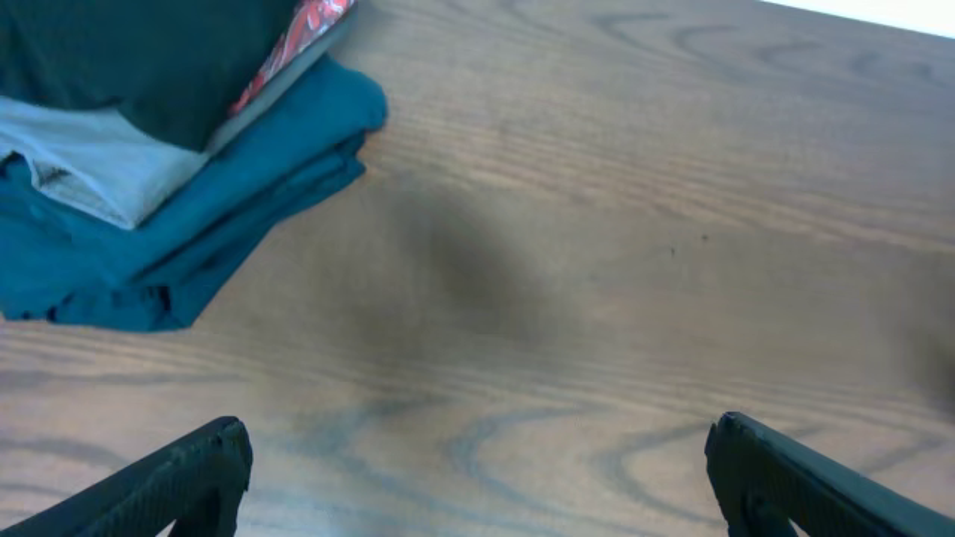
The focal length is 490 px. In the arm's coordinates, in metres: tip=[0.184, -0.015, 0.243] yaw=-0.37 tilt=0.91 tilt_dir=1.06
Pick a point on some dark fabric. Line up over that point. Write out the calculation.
Dark fabric: at (154, 58)
Going straight down, the gripper lands at: (412, 480)
Error right in the image ~ -0.153 m
Error up in the image ~ 0.193 m
Image right, in the arm's axes = (cos(yaw), sin(yaw)) = (cos(-0.37), sin(-0.37)) = (0.932, -0.362)
Image up, in the arm's axes = (-sin(yaw), cos(yaw)) = (0.362, 0.932)
Move = error right * image right + error up * image up = -0.153 * (0.932, -0.362) + 0.193 * (0.362, 0.932) = (-0.073, 0.235) m
New position = tip + move = (0.184, -0.015) + (-0.073, 0.235) = (0.111, 0.220) m
Distance to move = sqrt((-0.073)**2 + 0.235**2) = 0.246 m
Already lined up (within 0.02 m)? 0.246 >= 0.02, so no
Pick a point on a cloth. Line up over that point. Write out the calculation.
Cloth: at (94, 275)
Going straight down, the gripper lands at: (412, 480)
Error right in the image ~ -0.215 m
Error up in the image ~ 0.118 m
Image right, in the arm's axes = (cos(yaw), sin(yaw)) = (cos(-0.37), sin(-0.37)) = (0.932, -0.362)
Image up, in the arm's axes = (-sin(yaw), cos(yaw)) = (0.362, 0.932)
Move = error right * image right + error up * image up = -0.215 * (0.932, -0.362) + 0.118 * (0.362, 0.932) = (-0.158, 0.188) m
New position = tip + move = (0.184, -0.015) + (-0.158, 0.188) = (0.026, 0.173) m
Distance to move = sqrt((-0.158)**2 + 0.188**2) = 0.246 m
Already lined up (within 0.02 m)? 0.246 >= 0.02, so no
